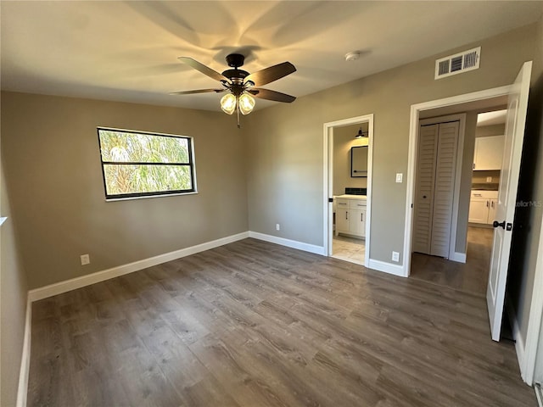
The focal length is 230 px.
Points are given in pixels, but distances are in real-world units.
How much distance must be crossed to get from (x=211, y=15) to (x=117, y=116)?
2.38m

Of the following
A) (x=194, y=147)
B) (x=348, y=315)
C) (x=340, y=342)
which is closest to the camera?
(x=340, y=342)

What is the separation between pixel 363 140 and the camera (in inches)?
197

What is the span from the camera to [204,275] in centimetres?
328

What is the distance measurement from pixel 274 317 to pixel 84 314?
6.59 feet

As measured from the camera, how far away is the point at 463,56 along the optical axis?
2305 mm

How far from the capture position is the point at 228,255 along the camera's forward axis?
13.2ft

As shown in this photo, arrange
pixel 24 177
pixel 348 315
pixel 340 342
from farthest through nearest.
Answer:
pixel 24 177, pixel 348 315, pixel 340 342

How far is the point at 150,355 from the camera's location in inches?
73.7

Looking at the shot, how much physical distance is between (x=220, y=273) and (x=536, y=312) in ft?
10.0

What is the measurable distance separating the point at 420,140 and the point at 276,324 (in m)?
3.46

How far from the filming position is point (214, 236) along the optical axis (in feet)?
14.8

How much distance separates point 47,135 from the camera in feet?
9.21

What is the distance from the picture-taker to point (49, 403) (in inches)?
58.9

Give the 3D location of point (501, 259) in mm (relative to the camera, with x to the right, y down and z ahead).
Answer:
(1823, 441, 1862)

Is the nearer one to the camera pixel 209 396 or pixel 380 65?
pixel 209 396

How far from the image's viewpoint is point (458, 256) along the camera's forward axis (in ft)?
11.5

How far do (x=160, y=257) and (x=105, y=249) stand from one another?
0.78 m

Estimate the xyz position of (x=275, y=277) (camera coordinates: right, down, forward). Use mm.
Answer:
(51, 995, 3143)

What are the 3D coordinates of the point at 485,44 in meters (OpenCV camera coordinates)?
(2.00, -1.48, 2.19)

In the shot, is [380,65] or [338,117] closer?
[380,65]

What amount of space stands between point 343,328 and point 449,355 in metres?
0.77

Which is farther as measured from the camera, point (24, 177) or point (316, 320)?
point (24, 177)
